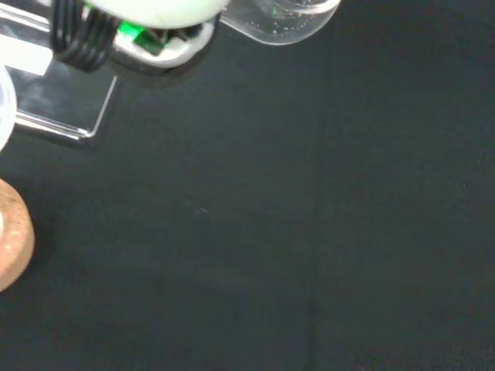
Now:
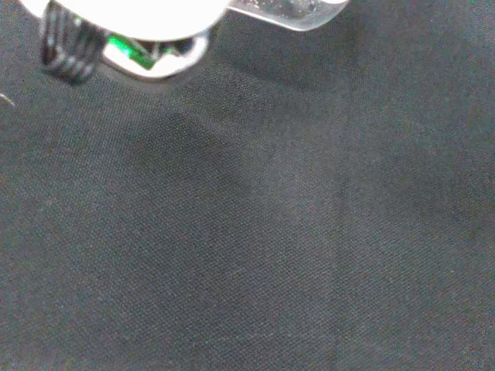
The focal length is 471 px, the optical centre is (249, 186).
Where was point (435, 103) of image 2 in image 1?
[357, 209]
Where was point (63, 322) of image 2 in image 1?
[232, 283]
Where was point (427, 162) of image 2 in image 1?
[352, 232]
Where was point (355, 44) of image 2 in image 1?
[326, 183]
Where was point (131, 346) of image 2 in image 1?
[253, 292]
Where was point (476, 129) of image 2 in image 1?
[372, 220]
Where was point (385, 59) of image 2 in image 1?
[338, 190]
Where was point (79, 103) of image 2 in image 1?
[229, 207]
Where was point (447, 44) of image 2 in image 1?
[363, 183]
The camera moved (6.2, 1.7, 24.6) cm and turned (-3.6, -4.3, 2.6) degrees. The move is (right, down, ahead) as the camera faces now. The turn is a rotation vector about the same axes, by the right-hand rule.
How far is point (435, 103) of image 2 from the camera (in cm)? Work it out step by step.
In image 1: (357, 209)
Lens distortion: small
Without the rotation = (357, 209) rotated by (3.6, 4.3, -2.6) degrees = (395, 174)
Shift in y = 174 − 103 = 71 px
Pixels from centre = 174 − 186 = -12 px
Depth = (focal length × move down − pixels from centre × move ahead) / shift = (471 × 1.7 − (-12) × 24.6) / 71 = (800.7 − (-295.2)) / 71 = 1095.9 / 71 = 15.4 cm
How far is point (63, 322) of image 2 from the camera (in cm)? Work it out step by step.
In image 1: (232, 283)
Lens distortion: small
Without the rotation = (232, 283) rotated by (3.6, 4.3, -2.6) degrees = (271, 252)
Shift in x = 271 − 63 = 208 px
Pixels from centre = 271 − 249 = 22 px
Depth = (focal length × move right − pixels from centre × move ahead) / shift = (471 × 6.2 − 22 × 24.6) / 208 = (2920.2 − 541.2) / 208 = 2379 / 208 = 11.4 cm
